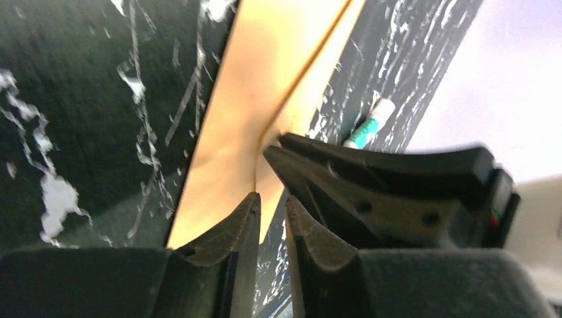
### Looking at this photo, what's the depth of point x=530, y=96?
0.571 meters

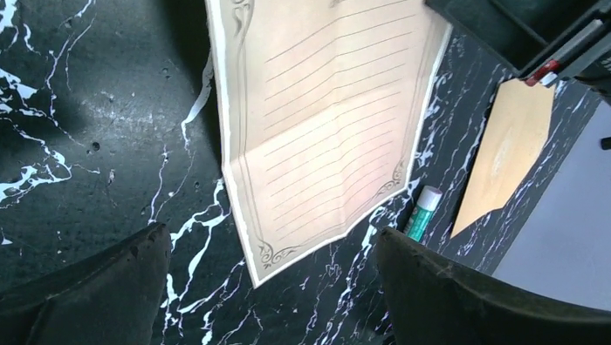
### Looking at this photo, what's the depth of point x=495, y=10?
0.254 meters

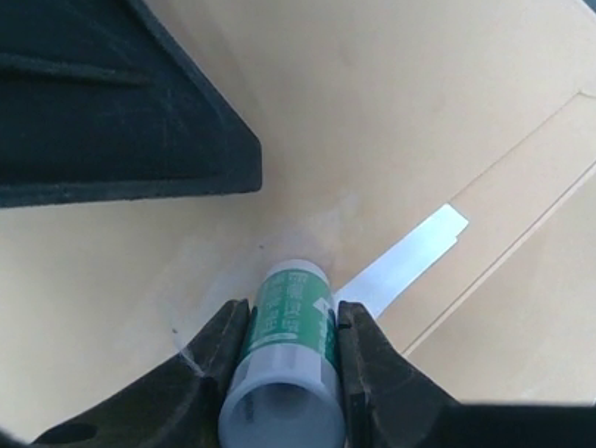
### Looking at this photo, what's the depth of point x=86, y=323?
0.177 meters

